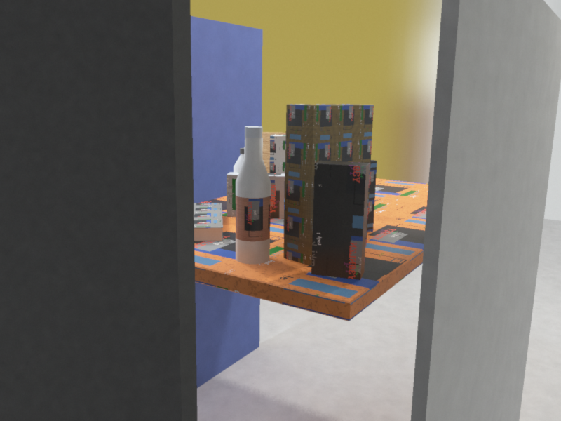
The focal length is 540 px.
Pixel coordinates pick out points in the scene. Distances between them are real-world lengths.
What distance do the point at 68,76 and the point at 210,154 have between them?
4.725ft

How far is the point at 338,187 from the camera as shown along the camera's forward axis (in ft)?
2.762

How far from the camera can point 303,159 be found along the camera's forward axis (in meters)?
0.904

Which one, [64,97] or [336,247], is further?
[336,247]

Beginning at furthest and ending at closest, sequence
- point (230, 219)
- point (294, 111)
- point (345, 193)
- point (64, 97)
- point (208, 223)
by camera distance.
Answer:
point (230, 219), point (208, 223), point (294, 111), point (345, 193), point (64, 97)

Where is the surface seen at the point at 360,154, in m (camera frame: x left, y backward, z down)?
(-0.146, -0.989, -0.101)

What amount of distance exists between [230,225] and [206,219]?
0.280 ft

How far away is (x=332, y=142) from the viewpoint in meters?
0.923

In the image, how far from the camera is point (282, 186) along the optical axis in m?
1.256

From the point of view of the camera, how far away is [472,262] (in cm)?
85.2

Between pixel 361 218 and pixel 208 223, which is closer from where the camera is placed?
pixel 361 218

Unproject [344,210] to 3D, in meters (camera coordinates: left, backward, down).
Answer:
(-0.100, -0.846, -0.001)

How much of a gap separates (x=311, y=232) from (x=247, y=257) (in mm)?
118

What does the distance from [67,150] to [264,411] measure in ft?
5.173

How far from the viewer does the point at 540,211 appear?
5.090ft

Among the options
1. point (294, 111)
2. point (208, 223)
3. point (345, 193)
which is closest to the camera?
point (345, 193)

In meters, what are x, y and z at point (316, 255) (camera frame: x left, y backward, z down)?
(-0.058, -0.874, 0.073)

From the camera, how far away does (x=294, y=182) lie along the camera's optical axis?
92.5 cm

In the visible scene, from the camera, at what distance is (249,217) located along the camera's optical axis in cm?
91.5

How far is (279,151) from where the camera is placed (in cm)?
133.5

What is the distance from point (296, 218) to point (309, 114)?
179 mm

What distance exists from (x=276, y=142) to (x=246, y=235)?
1.512ft
